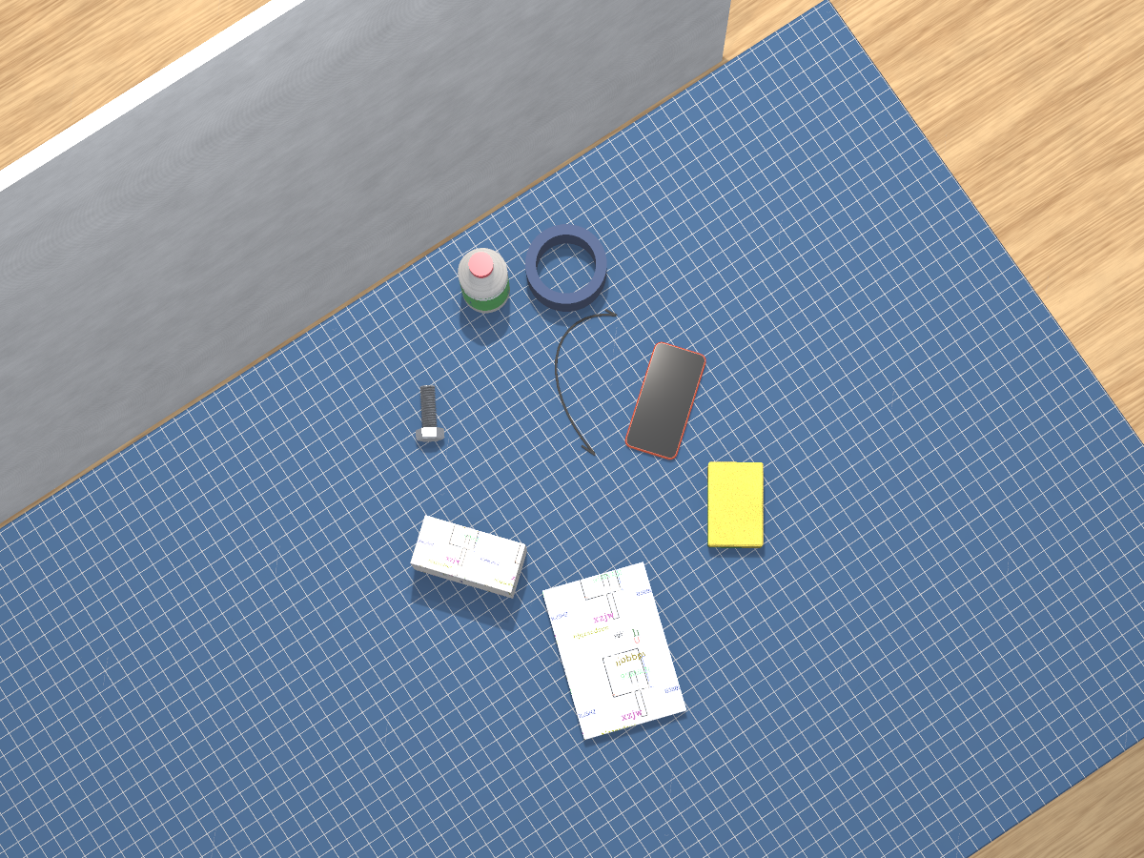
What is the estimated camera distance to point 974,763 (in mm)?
3123

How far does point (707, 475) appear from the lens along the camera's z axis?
3.174 m

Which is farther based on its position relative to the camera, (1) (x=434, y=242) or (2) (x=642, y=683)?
(1) (x=434, y=242)

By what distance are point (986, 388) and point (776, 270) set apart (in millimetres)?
305

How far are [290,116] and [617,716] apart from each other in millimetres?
838

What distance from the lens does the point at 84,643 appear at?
3159 millimetres

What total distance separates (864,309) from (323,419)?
701mm

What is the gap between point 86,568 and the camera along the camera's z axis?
3.175 meters

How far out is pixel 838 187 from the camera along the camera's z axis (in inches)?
127.78

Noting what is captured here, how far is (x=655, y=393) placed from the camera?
125.81 inches

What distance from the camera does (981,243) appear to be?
323.1cm

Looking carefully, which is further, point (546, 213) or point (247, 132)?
point (546, 213)

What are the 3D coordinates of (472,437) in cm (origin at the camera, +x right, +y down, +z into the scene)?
(-12.6, 1.0, 319.7)

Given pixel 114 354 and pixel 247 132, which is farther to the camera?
pixel 114 354

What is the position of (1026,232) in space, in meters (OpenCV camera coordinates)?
(0.726, -0.315, 4.042)

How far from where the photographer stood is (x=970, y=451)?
318.7 cm

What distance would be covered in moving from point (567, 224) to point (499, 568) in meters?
0.448

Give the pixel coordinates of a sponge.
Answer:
[735, 504]
